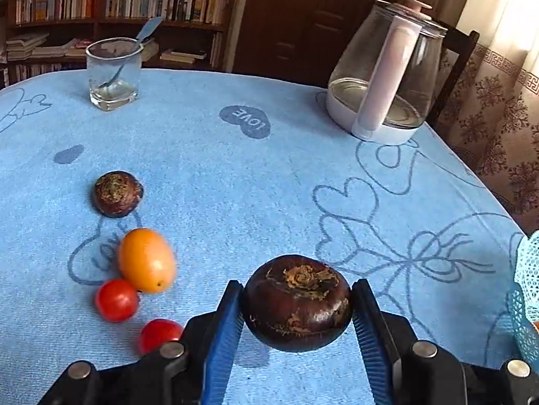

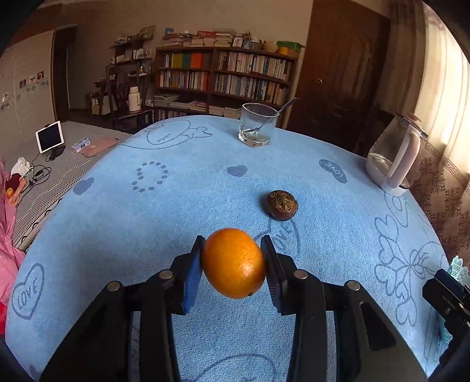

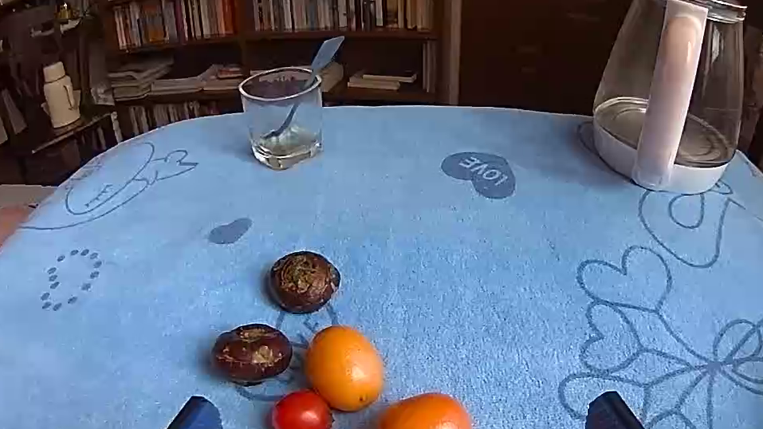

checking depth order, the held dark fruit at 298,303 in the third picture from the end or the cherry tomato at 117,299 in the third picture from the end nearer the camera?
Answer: the held dark fruit
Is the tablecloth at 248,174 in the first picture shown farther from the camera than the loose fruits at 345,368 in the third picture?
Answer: yes
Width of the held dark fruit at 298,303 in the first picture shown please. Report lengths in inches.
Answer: approx. 1.5 inches
